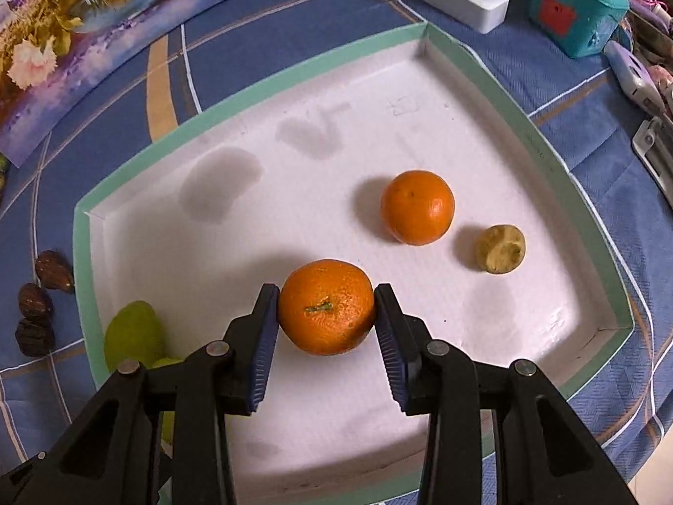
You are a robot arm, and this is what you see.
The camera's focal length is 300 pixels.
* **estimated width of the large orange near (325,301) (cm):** 3.6
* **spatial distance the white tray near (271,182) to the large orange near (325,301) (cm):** 9.5
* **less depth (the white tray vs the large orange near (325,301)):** large orange
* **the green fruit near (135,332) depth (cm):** 13.1
